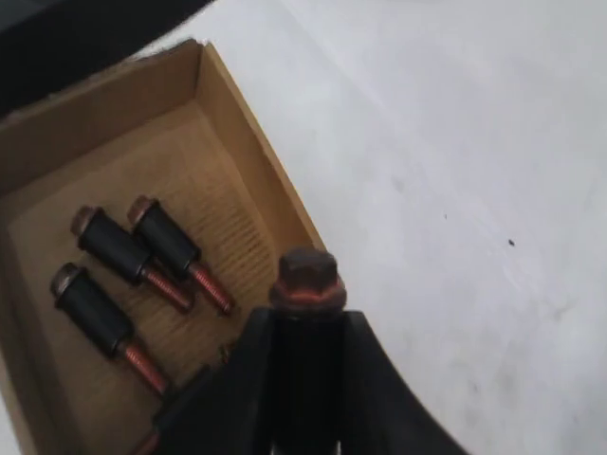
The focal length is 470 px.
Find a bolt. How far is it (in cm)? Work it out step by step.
Position in the image: (175, 250)
Endpoints: (134, 203), (229, 313)
Size in the image = sqrt((229 - 134)**2 + (313 - 203)**2) = 145 px
Real size ~ 8.4 cm
Depth = focal length * real size / size in the image = 470 * 8.4 / 145 = 27.2 cm
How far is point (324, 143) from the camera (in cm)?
35.5
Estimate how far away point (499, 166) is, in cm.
38.8
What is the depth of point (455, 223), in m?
0.355
